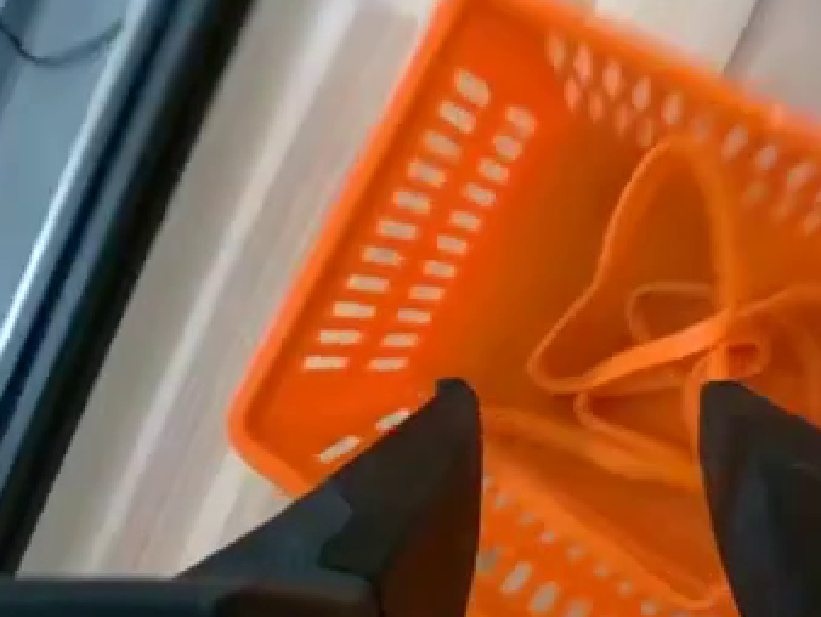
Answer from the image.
**Estimate the straight-line distance from the gripper tips to the orange basket at x=710, y=295. Give it in cm. Leave out the unit.**
8.9

